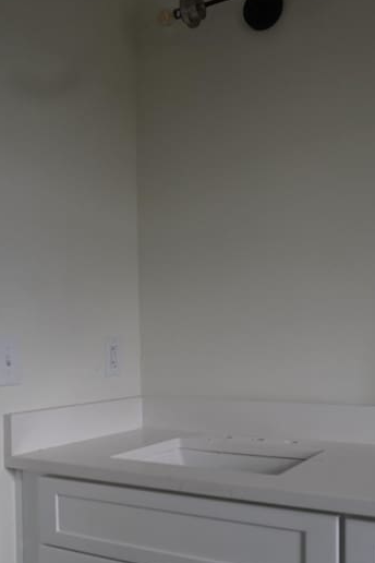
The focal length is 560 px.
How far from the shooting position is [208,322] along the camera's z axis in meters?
1.81

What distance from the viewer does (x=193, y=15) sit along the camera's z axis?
5.93ft

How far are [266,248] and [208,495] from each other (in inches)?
33.5

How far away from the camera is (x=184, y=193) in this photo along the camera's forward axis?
1903mm

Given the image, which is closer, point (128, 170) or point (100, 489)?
point (100, 489)

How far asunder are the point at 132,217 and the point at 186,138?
1.05ft

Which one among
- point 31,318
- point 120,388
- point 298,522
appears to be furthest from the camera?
point 120,388

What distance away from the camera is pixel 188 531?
3.70 feet

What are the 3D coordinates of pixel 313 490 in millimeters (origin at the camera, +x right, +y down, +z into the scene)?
(236, 392, 992)

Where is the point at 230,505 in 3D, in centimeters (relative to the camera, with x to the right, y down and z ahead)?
(9, 45, 107)

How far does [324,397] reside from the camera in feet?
5.15

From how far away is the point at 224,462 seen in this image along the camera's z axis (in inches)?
60.9

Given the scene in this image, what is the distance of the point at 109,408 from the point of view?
171 cm

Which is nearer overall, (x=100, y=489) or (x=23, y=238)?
(x=100, y=489)

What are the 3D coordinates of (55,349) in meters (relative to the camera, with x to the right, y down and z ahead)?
(-0.37, 0.20, 1.58)

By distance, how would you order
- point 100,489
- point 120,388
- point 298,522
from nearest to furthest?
point 298,522 < point 100,489 < point 120,388

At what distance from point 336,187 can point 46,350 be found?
3.09ft

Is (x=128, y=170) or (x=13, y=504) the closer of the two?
(x=13, y=504)

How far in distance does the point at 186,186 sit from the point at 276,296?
495 mm

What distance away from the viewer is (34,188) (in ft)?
5.19

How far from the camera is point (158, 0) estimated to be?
78.3 inches

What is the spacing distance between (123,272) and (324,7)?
0.99 m

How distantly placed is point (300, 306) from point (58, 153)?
82cm
